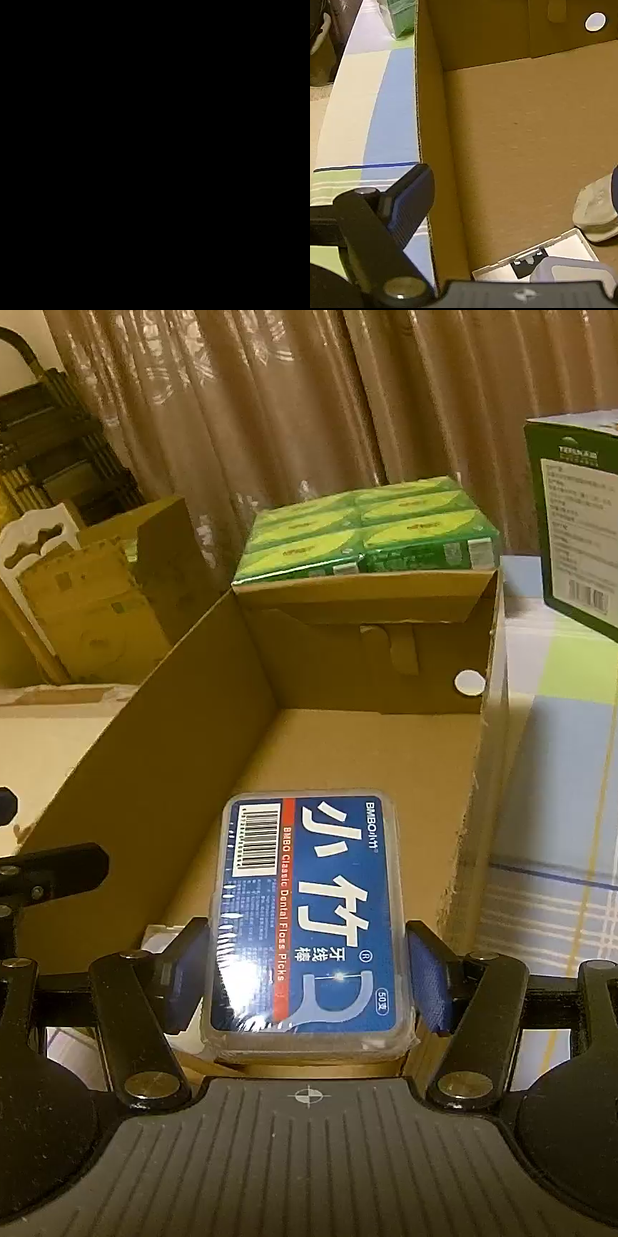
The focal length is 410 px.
Tell me the distance from the viewpoint to the flat white package at <535, 258>. Roughly is fine.
About 293 mm.
Which object, the surface at <594, 69> or the surface at <577, 202>, has more distance to the camera?
The surface at <594, 69>.
What is the distance between the camera and the surface at <547, 118>? Roughly is fine.
About 378 mm.
Could you check if the surface at <569, 233> is closer to the camera than 160 mm?
No.
